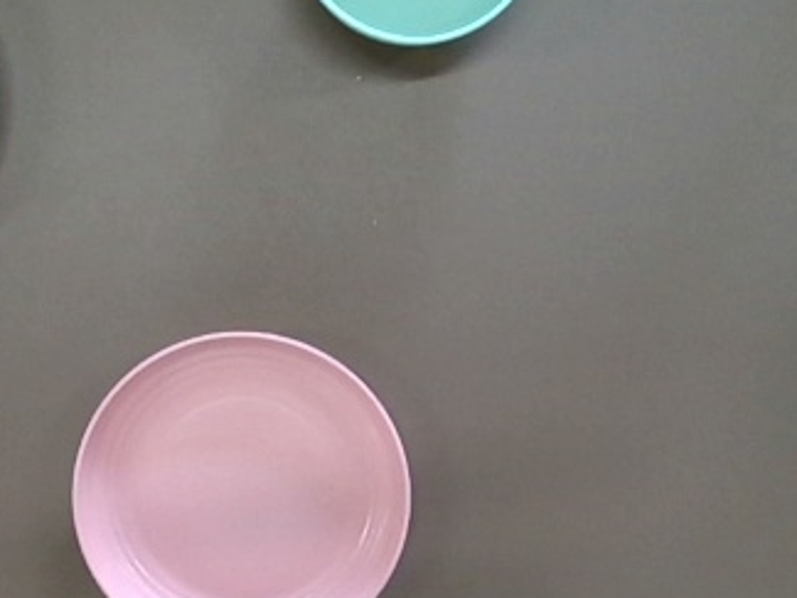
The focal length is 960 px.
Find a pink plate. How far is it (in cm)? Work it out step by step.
Position in the image: (239, 478)
Endpoints: (75, 497), (409, 497)
Span in pixels = 409 - 75 = 334 px
Real span ≈ 19.6 cm
Depth = focal length × real span / span in pixels = 960 × 19.6 / 334 = 56.3 cm
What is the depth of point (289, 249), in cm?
56.2
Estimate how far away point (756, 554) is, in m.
0.583
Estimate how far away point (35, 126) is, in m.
0.553
